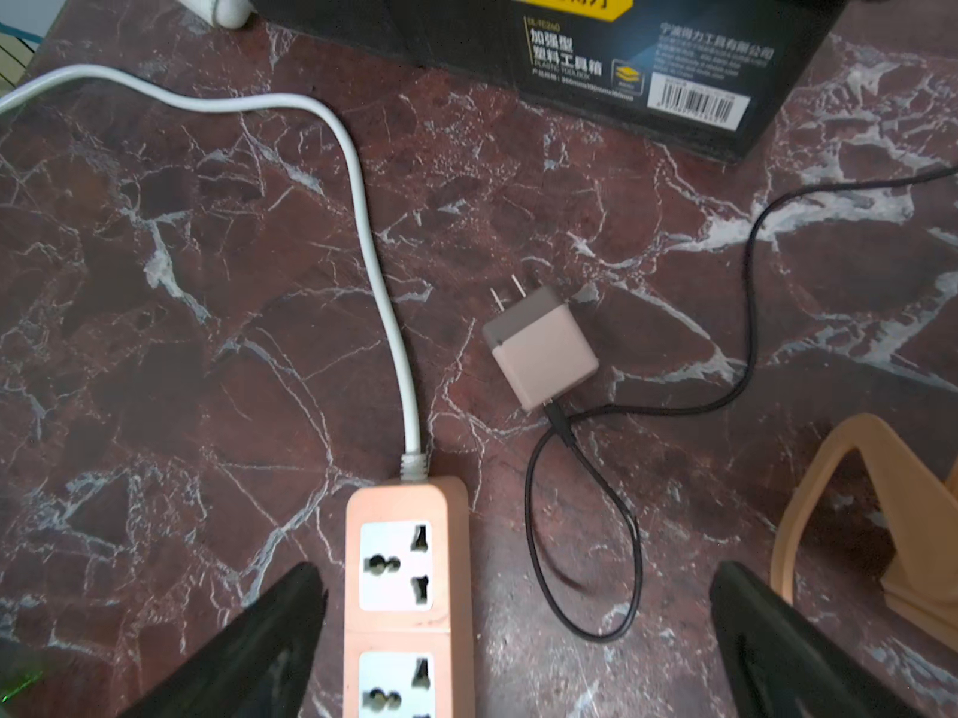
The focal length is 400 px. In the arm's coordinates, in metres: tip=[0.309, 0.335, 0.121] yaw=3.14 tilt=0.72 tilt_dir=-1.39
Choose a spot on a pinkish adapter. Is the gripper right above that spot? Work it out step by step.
Pinkish adapter: pixel (543, 354)
Spot straight below the gripper: (553, 520)
Error right in the image ~ -0.001 m
Error up in the image ~ 0.071 m
Image right, in the arm's axes = (cos(yaw), sin(yaw)) = (cos(3.14), sin(3.14)) = (-1.000, 0.002)
Image up, in the arm's axes = (-sin(yaw), cos(yaw)) = (-0.002, -1.000)
Move = error right * image right + error up * image up = -0.001 * (-1.000, 0.002) + 0.071 * (-0.002, -1.000) = (0.001, -0.071) m
New position = tip + move = (0.309, 0.335) + (0.001, -0.071) = (0.310, 0.264) m
Length of the move = sqrt(0.001**2 + (-0.071)**2) = 0.071 m
Lined up (within 0.02 m)? 0.071 >= 0.02, so no
